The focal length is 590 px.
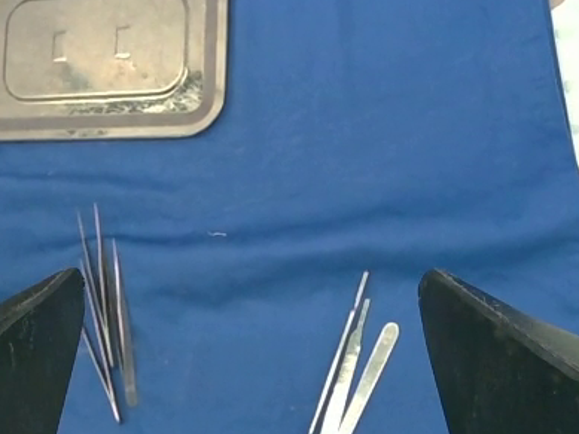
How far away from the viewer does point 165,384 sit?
17.73 inches

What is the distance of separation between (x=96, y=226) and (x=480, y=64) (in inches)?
12.44

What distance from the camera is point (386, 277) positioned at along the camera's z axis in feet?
1.366

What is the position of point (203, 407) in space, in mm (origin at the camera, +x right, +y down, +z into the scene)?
(-66, 145, 443)

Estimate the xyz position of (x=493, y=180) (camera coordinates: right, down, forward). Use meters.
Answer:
(0.137, -0.025, 0.404)

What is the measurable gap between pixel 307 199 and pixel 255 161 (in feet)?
0.166

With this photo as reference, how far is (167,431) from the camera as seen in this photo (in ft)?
1.463

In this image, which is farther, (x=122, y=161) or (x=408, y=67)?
(x=122, y=161)

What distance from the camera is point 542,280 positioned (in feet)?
1.320

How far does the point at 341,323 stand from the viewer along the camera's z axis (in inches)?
16.87

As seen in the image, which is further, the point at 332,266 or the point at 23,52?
the point at 23,52

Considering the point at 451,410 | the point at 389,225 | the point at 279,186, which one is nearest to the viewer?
the point at 451,410

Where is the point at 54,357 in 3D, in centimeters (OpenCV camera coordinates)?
(-5.1, 3.1, 12.5)

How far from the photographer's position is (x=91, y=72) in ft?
1.574

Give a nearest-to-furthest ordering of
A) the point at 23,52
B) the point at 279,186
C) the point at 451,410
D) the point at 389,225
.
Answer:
the point at 451,410 < the point at 389,225 < the point at 279,186 < the point at 23,52

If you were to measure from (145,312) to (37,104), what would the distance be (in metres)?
0.202

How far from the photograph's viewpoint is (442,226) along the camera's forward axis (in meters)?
0.401

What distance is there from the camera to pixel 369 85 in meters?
0.435

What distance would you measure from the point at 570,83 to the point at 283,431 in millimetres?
321

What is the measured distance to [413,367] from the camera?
1.369ft

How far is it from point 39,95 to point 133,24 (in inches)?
4.02

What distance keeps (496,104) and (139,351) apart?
1.062 ft

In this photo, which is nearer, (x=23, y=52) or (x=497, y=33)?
(x=497, y=33)
